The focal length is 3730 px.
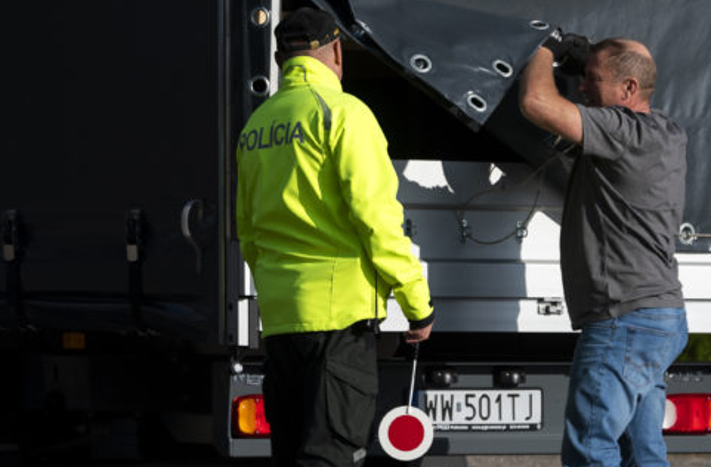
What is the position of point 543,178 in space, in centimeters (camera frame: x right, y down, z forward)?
(57, -17, 1136)

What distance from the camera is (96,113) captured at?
38.3ft

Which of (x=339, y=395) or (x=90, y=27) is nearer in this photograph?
(x=339, y=395)

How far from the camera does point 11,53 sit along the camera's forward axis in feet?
40.2

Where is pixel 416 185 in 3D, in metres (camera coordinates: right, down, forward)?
(0.18, -0.14, 11.19)

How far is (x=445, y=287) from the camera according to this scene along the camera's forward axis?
11210 millimetres

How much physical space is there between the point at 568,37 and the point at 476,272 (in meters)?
0.80

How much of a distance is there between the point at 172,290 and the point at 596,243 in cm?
140

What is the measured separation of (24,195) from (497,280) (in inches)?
70.7

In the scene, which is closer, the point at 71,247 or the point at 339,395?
the point at 339,395

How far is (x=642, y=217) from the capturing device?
1048 centimetres

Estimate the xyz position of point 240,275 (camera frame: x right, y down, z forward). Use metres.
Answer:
(-0.33, 0.12, 10.64)

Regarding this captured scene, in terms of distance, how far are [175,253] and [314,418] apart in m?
1.53

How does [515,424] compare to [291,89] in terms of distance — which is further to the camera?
[515,424]

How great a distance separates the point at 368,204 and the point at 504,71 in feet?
4.48

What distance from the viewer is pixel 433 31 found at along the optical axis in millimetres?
10831

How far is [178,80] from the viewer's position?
1106cm

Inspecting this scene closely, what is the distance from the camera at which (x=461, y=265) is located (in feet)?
37.0

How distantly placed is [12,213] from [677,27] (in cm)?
234

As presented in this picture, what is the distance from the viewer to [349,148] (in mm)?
9648

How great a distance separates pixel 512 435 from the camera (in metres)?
11.7
